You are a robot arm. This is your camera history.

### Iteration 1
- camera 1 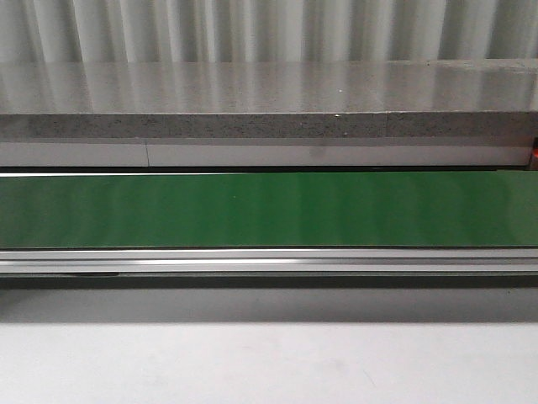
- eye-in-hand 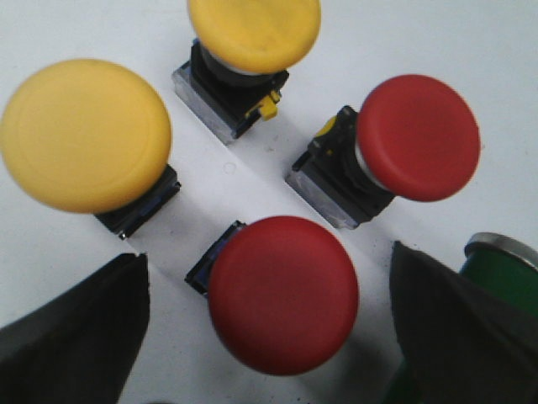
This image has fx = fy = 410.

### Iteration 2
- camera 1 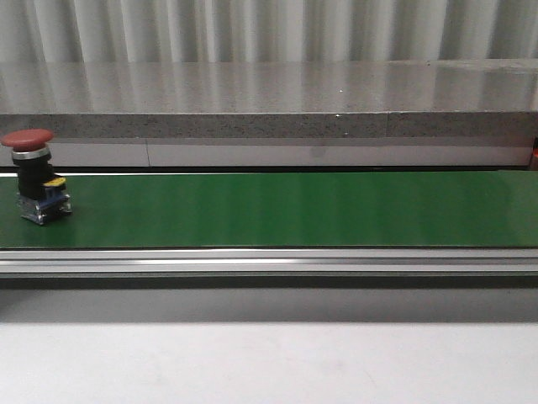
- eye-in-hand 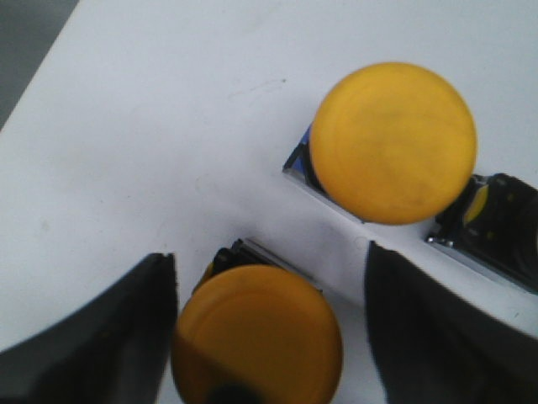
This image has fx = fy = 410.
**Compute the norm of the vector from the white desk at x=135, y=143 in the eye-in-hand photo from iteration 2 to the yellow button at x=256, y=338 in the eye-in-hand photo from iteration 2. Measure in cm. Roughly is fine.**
About 11 cm apart.

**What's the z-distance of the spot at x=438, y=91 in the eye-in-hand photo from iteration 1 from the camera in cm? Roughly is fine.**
12 cm from the camera.

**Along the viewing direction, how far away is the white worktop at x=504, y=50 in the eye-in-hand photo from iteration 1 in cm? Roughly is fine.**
The white worktop at x=504, y=50 in the eye-in-hand photo from iteration 1 sits about 23 cm away.

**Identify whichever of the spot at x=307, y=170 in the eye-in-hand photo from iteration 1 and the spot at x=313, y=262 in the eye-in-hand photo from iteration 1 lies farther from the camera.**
The spot at x=307, y=170 in the eye-in-hand photo from iteration 1, by depth.

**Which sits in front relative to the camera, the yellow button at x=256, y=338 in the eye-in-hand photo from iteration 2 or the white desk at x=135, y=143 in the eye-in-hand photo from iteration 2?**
The yellow button is closer to the camera.

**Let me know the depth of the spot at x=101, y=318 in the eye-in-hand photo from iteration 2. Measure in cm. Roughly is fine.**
The camera is 8 cm from the spot at x=101, y=318 in the eye-in-hand photo from iteration 2.

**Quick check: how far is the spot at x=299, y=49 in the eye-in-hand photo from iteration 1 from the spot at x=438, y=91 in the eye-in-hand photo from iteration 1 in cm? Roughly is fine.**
That's roughly 4 cm.

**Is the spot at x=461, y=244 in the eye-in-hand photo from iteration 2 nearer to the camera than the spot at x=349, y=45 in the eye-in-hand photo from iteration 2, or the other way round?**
The spot at x=461, y=244 in the eye-in-hand photo from iteration 2, it seems.

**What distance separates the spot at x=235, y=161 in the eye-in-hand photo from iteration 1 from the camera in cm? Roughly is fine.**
Depth: 18 cm.

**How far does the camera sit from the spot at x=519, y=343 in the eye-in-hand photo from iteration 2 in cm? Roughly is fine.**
It's 7 cm away.

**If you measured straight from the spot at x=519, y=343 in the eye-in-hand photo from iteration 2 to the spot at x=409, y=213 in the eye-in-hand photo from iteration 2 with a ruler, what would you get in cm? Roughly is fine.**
3 cm

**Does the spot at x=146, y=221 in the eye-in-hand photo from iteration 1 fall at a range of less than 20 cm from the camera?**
Yes.

